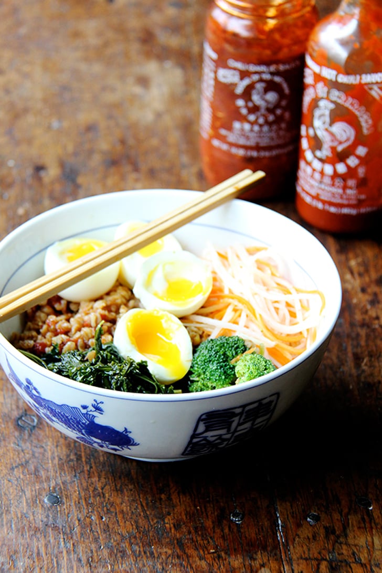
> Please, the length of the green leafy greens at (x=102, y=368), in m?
0.079 m.
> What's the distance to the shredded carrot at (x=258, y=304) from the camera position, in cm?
58.9 cm.
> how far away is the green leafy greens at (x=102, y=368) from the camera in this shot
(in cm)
52.9 cm.
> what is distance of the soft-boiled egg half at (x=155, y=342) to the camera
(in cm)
56.5 cm.
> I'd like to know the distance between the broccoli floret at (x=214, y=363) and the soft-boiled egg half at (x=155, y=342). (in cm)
3.9 cm.
